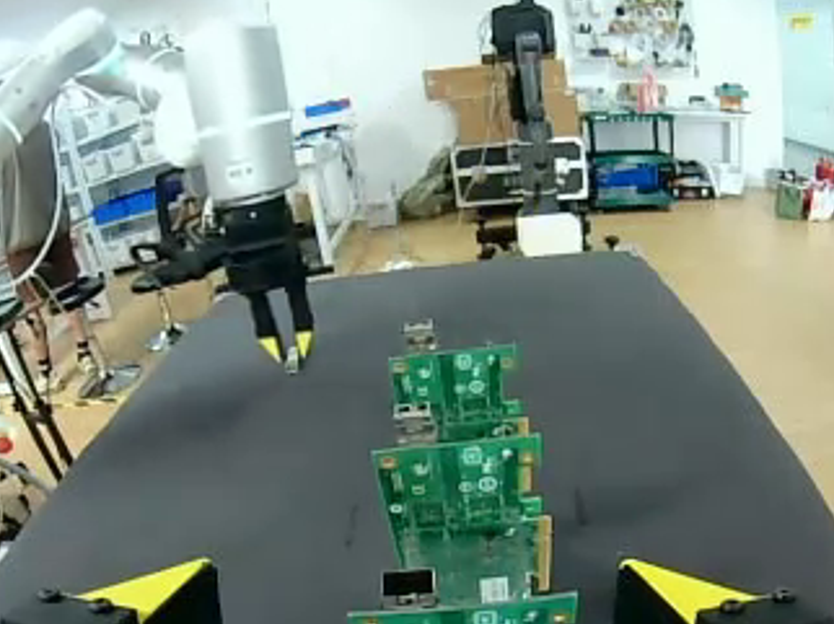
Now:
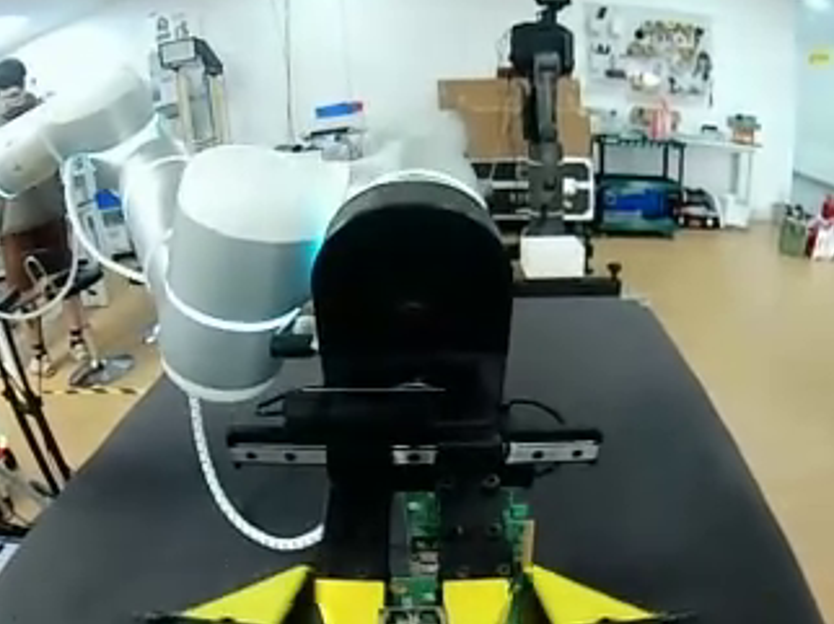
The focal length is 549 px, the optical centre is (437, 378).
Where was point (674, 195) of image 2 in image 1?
[667, 168]
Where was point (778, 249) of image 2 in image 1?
[774, 214]
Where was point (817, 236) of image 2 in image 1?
[812, 199]
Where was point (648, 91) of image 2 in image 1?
[633, 67]
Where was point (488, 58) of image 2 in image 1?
[470, 45]
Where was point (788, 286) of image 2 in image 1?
[787, 248]
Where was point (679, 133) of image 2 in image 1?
[667, 106]
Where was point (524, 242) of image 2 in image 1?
[520, 222]
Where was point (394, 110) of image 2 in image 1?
[382, 104]
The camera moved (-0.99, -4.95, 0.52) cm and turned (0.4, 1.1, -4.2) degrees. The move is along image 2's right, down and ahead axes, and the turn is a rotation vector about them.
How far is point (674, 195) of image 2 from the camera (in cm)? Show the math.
In image 1: (667, 168)
Lens distortion: too large to triangulate
Depth ≈ 359.1 cm
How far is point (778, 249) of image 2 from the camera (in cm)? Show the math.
In image 1: (774, 214)
Lens distortion: too large to triangulate
Depth ≈ 329.7 cm
